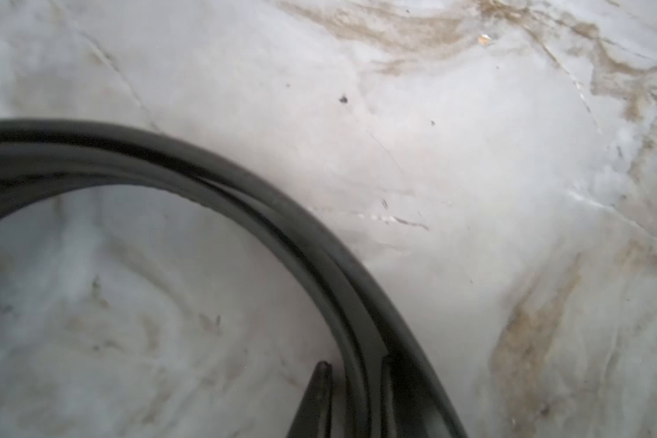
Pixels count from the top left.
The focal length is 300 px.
Query: distance gripper fingertips→the black belt? Round it. Write numbers in words.
Result: four inches
